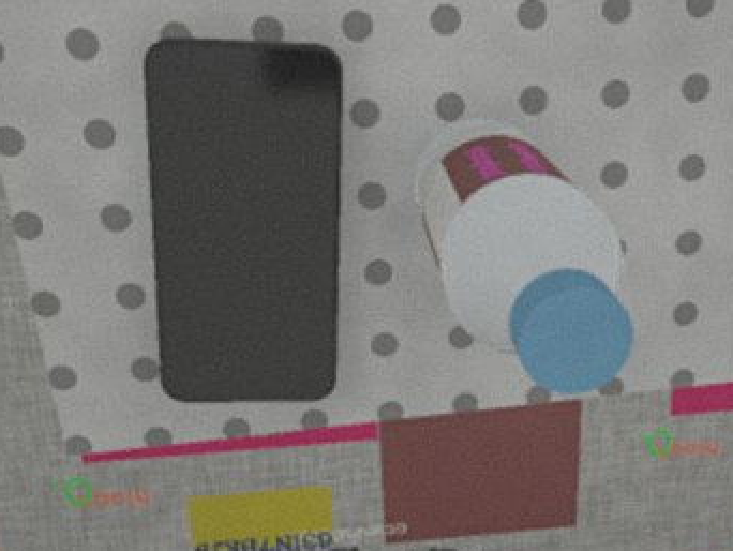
<question>Find the distance between the phone at (245, 217) and the camera. A rough figure will do. Answer in a sentence.</question>
<answer>The phone at (245, 217) sits 34 cm from the camera.</answer>
<question>Tell me the distance from the viewpoint to the bottle at (524, 256). A rough figure will do. Answer in a sentence.</question>
<answer>In this image, the depth of the bottle at (524, 256) is roughly 22 cm.</answer>
<question>From where the camera sits, does the spot at pixel (320, 335) lie nearer than the spot at pixel (710, 537)? (Y/N)</question>
<answer>Y.</answer>
<question>Say whether the spot at pixel (374, 337) is located less than 20 cm from the camera that shot this. (Y/N)</question>
<answer>N.</answer>
<question>the depth at the spot at pixel (251, 348)? A rough figure will do. Answer in a sentence.</question>
<answer>The camera depth at the spot at pixel (251, 348) is 36 cm.</answer>
